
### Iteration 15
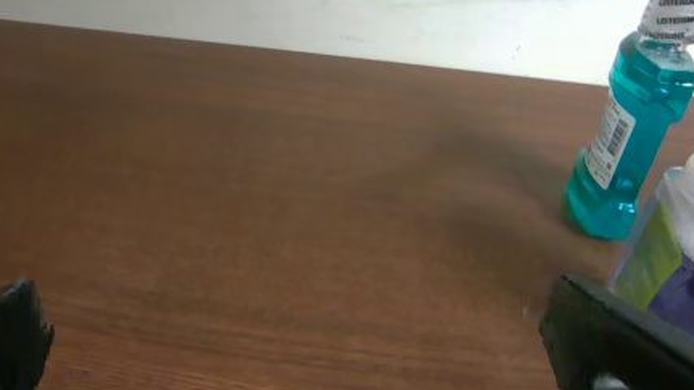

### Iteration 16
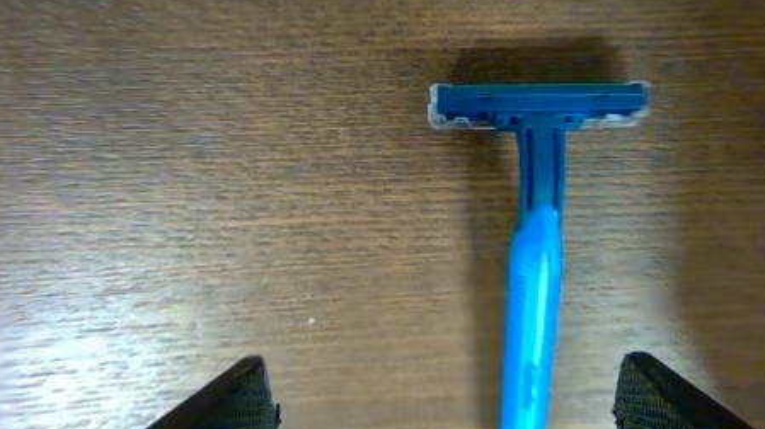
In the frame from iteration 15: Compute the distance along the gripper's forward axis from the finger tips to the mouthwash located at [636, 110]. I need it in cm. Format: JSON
{"estimate_cm": 22.5}
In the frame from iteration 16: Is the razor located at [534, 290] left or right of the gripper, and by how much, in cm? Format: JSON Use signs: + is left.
{"left_cm": -1.8}
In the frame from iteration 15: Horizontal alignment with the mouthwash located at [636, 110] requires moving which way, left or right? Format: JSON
{"estimate": "right"}
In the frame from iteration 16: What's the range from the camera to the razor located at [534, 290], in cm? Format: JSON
{"estimate_cm": 11.6}
